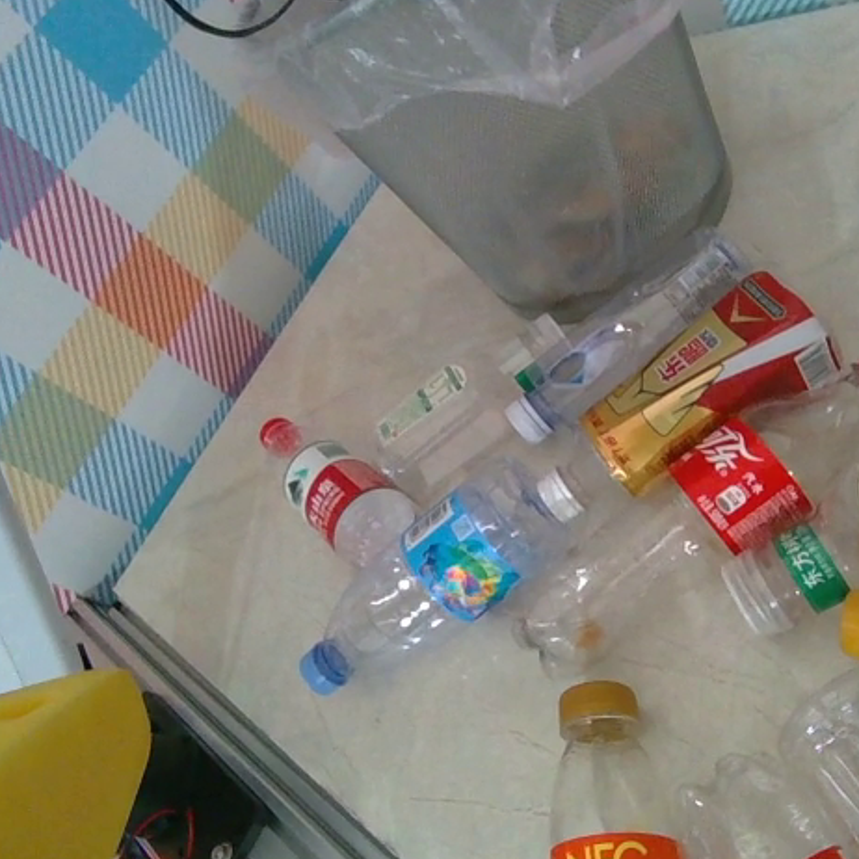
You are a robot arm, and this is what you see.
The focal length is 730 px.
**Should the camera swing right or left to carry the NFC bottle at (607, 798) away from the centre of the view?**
left

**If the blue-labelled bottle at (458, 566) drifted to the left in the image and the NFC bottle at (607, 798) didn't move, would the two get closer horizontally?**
no

